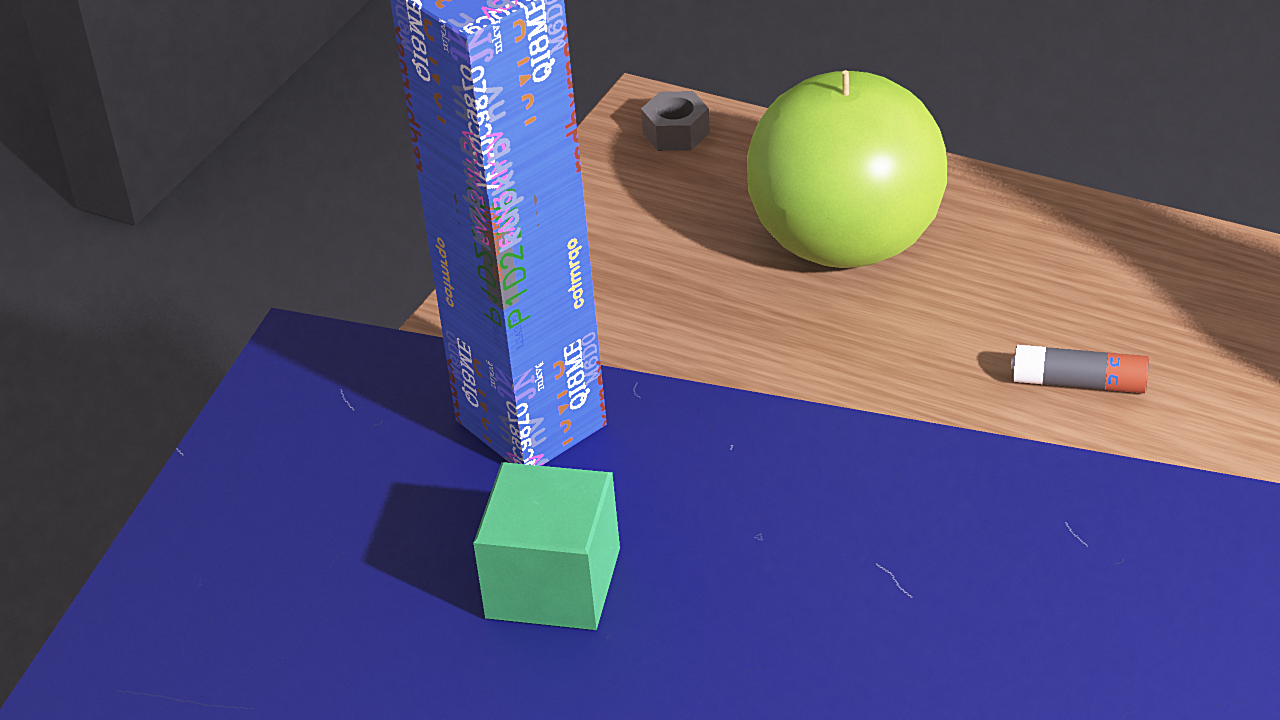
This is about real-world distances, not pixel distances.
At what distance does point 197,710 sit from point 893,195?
1.083 feet

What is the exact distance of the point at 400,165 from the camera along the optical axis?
2.246 metres

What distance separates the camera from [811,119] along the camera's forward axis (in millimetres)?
951

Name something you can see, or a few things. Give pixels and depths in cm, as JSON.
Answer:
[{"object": "battery", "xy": [1080, 368], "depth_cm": 92.1}]

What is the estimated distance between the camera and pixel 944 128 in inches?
87.95

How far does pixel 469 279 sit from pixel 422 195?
0.034m

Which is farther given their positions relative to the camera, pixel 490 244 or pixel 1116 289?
pixel 1116 289

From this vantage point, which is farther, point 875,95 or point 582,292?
point 875,95

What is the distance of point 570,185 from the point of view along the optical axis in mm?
849

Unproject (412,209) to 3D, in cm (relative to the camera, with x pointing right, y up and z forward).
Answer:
(-20.5, 13.6, 219.4)

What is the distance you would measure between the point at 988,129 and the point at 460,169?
1456mm

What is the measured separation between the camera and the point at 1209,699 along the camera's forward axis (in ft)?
2.656

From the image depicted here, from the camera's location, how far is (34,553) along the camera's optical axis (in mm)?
1895

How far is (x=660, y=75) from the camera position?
2327 millimetres

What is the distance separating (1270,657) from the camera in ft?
2.695

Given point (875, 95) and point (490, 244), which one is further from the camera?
point (875, 95)

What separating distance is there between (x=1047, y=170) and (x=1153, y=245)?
120.2cm

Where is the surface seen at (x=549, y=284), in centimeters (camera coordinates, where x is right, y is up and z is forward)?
(-3.2, 2.7, 86.7)
